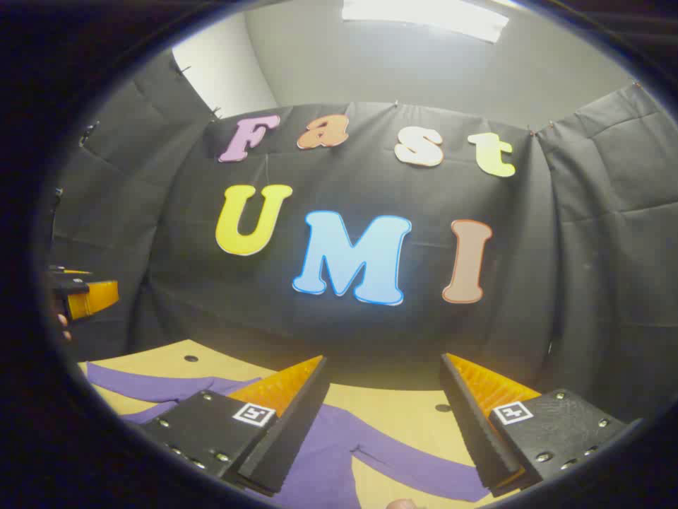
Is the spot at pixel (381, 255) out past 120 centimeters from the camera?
nope
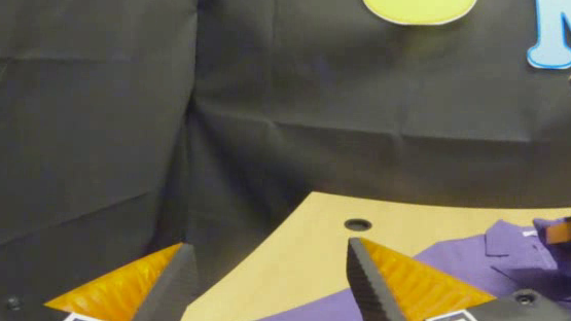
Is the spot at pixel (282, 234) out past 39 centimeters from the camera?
yep
